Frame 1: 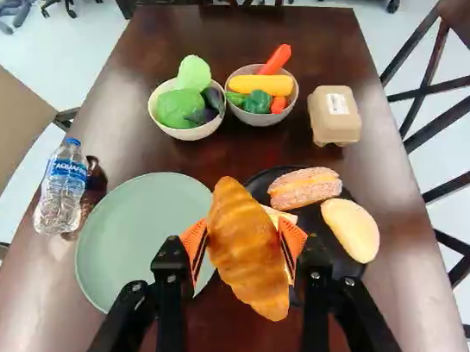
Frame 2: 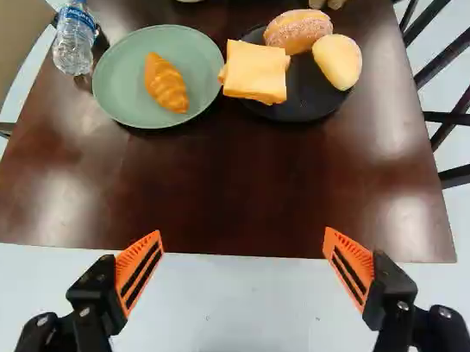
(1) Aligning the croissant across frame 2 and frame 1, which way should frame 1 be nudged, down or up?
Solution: Up.
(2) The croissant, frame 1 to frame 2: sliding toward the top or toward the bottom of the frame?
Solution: Toward the top.
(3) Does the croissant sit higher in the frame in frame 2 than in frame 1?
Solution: Yes.
